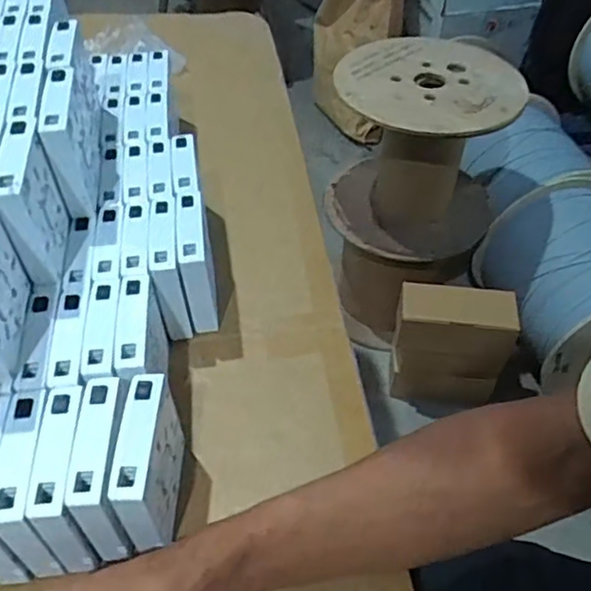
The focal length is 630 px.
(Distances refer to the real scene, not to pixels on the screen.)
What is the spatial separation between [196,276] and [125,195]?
0.105 m

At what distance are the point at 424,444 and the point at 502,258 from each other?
3.132ft

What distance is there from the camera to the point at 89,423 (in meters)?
0.380

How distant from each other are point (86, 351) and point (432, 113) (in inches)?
32.42

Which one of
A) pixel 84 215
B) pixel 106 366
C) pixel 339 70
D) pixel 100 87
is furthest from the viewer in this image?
pixel 339 70

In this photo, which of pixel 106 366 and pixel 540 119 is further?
pixel 540 119

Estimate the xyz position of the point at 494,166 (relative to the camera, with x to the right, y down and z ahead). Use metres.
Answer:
(0.449, -0.292, 1.414)

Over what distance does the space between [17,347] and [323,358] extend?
0.756ft

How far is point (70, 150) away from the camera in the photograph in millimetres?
471

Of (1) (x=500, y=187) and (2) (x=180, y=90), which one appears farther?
(1) (x=500, y=187)

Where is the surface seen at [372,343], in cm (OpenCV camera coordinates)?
(17.4, 10.9, 141.6)

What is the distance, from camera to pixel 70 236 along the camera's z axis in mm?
496

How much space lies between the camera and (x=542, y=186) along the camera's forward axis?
1.340m

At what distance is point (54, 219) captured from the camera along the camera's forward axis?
0.473 m

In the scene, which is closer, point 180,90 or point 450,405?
point 180,90

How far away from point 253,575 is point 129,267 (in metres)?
0.241

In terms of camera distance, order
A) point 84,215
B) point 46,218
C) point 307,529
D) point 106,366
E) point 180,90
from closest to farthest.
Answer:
point 307,529, point 106,366, point 46,218, point 84,215, point 180,90

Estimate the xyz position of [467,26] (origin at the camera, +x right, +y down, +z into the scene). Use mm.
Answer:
(493, -772, 1802)

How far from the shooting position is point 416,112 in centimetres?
106.0

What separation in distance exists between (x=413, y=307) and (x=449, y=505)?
785mm

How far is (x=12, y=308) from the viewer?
16.41 inches

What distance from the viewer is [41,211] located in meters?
0.442

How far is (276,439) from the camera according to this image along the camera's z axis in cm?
47.5
